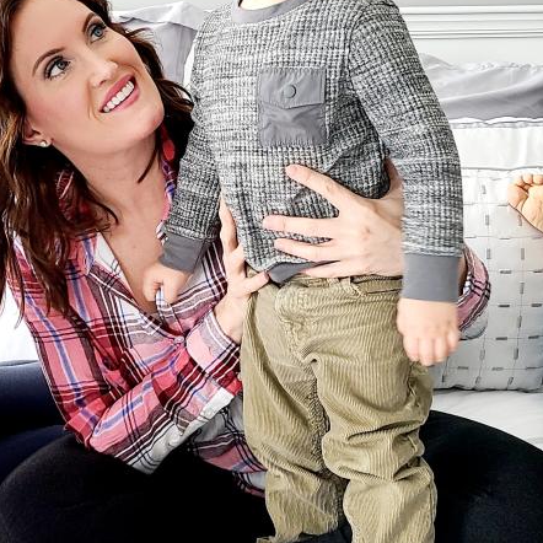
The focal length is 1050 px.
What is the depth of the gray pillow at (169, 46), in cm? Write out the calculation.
Endpoints: (114, 15), (205, 15)
Real size ≈ 19.6 cm
Apparent size = 205 − 114 = 91 px
Distance from the camera = focal length × real size ÷ apparent size = 1050 × 19.6 ÷ 91 = 226.2 cm
